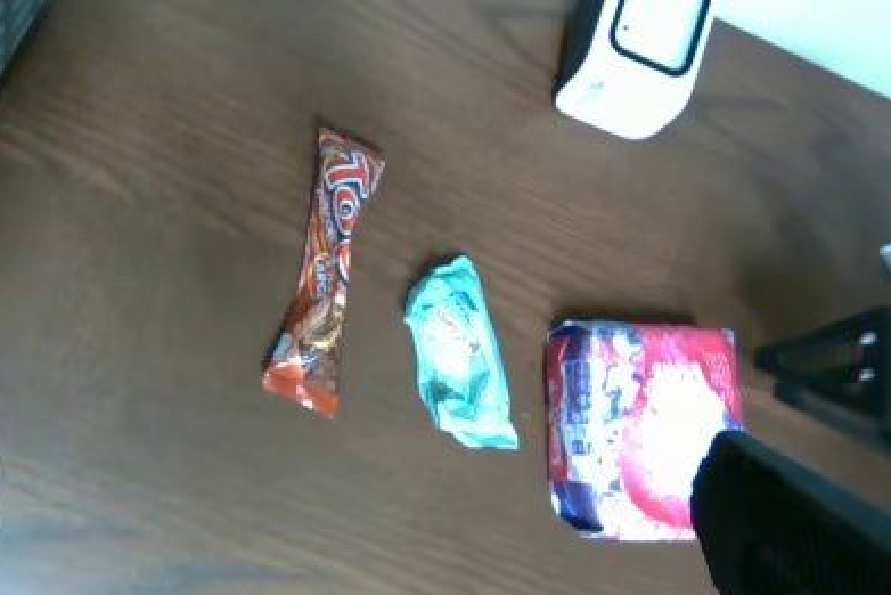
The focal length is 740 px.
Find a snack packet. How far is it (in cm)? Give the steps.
Position in the image: (643, 393)
Edge pixels: (644, 327), (644, 539)
Size in pixels = 539 - 327 = 212 px
Real size ≈ 13.1 cm
Depth = focal length × real size / size in pixels = 740 × 13.1 / 212 = 45.7 cm
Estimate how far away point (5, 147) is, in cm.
46.0
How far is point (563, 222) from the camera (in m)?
0.56
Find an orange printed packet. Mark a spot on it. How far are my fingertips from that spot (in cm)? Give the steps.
Where the fingertips would meet: at (330, 472), depth ≈ 9.5 cm
Orange printed packet: at (299, 377), depth ≈ 45.2 cm
Ahead = object depth - fingertip depth = 45.2 - 9.5 = 35.7 cm
Right of the fingertips ≈ -2.2 cm
Down from the fingertips ≈ 6.8 cm
Distance = √(ahead² + right² + down²) = √(35.7² + (-2.2)² + 6.8²) = 36.4 cm
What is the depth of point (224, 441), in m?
0.44
